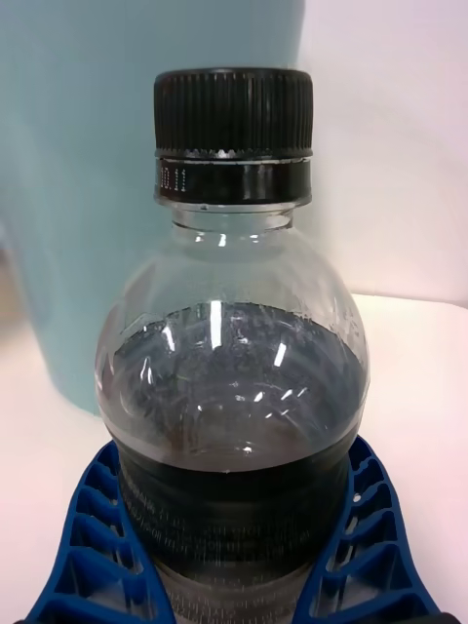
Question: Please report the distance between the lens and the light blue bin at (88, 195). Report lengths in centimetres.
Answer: Looks like 15.1 centimetres.

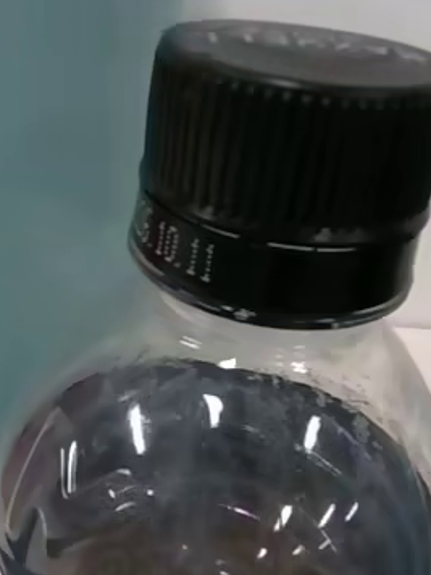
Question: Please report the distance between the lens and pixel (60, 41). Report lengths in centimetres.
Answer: Looks like 14.8 centimetres.

